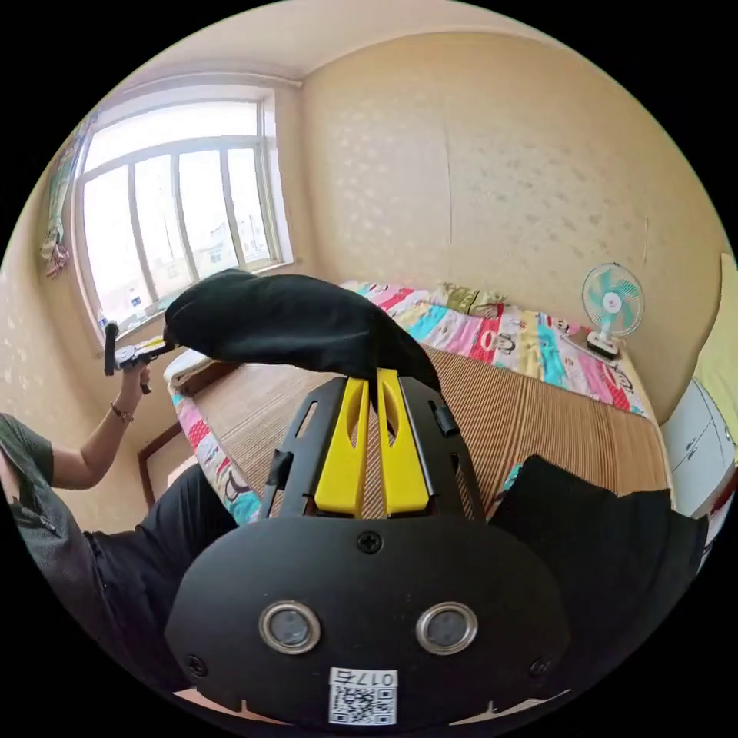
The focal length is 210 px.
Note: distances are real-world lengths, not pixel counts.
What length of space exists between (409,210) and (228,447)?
1641 mm

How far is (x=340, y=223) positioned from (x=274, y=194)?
0.673 m

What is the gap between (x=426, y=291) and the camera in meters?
1.426

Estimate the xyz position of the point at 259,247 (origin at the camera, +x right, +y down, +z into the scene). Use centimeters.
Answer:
(-97.6, -116.9, 160.3)

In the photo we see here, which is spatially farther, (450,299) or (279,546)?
(450,299)

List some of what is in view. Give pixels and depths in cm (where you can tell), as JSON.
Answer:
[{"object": "pants", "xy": [285, 319]}, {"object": "small fan", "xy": [610, 303]}, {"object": "colourful cartoon sheet", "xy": [492, 326], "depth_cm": 96.8}]

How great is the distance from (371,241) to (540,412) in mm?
1606

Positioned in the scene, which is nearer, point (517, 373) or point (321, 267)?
point (517, 373)

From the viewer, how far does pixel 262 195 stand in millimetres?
1373

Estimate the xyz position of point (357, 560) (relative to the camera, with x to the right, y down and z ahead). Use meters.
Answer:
(-0.002, 0.044, 0.040)

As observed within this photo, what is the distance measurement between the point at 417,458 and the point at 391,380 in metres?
0.047

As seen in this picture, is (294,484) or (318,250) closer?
(294,484)

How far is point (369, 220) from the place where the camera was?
55.02 inches

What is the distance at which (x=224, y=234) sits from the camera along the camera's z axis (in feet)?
4.240

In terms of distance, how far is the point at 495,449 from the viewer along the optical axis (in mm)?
447

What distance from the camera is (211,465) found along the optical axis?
45.9cm

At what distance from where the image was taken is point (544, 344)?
0.795m

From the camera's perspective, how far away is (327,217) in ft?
5.154
